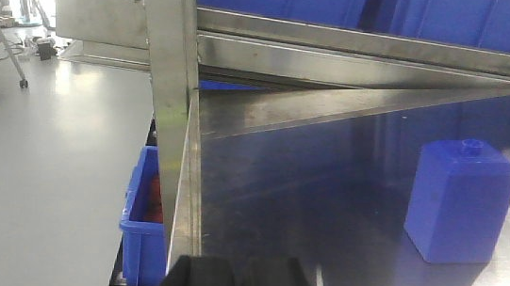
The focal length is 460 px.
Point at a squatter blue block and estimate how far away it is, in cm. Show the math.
Position in the image: (466, 182)
Opposite edges: (446, 263), (475, 140)
Apparent span = sqrt((475 - 446)^2 + (263 - 140)^2) = 126 px
Physical span ≈ 8.0 cm
Depth = focal length * physical span / apparent span = 460 * 8.0 / 126 = 29.2 cm
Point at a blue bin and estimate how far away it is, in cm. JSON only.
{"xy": [143, 242], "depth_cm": 89.4}
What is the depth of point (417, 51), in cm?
65.0
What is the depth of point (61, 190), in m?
1.98
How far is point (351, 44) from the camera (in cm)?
63.6
